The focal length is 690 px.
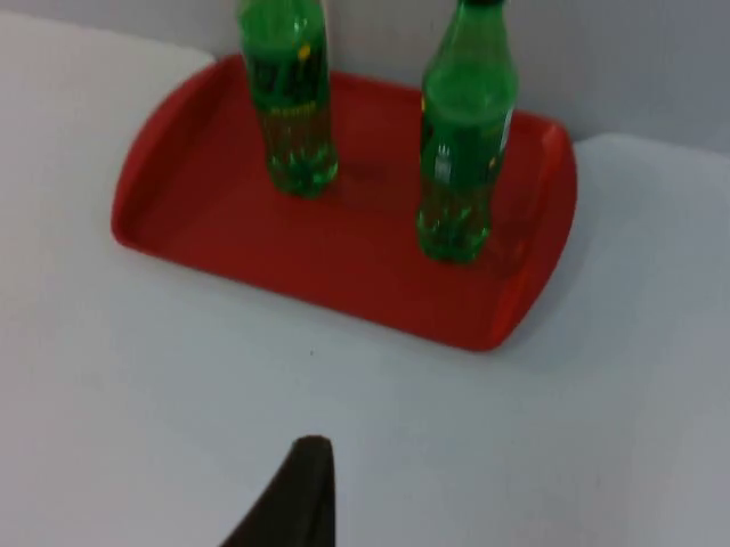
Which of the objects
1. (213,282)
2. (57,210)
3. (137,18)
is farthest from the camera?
(137,18)

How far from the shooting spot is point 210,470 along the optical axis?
49.4cm

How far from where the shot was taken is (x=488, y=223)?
1.849ft

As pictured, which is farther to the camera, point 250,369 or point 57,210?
point 57,210

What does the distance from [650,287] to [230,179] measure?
0.375m

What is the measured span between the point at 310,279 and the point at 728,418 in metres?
0.328

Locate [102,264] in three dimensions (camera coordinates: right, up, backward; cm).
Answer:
(-22.4, 2.4, -59.9)

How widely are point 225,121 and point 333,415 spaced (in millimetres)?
328

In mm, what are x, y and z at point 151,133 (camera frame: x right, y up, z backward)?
(-194, 146, -638)

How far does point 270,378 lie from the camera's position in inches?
20.93

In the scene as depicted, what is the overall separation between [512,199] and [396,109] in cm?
15.5

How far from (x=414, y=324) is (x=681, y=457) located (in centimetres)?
21.0

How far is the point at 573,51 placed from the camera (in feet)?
1.966

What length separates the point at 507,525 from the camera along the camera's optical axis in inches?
18.29

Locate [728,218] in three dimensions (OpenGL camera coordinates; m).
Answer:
(0.310, 0.064, -0.598)

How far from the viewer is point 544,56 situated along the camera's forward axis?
61.3cm

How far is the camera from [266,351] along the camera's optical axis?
1.788ft

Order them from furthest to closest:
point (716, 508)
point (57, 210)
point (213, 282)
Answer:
point (57, 210), point (213, 282), point (716, 508)

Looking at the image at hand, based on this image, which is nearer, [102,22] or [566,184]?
[566,184]

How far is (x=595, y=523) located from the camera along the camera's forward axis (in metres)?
0.463

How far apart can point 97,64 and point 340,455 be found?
511 millimetres

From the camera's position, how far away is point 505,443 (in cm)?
49.6

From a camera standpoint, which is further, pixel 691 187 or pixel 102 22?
pixel 102 22
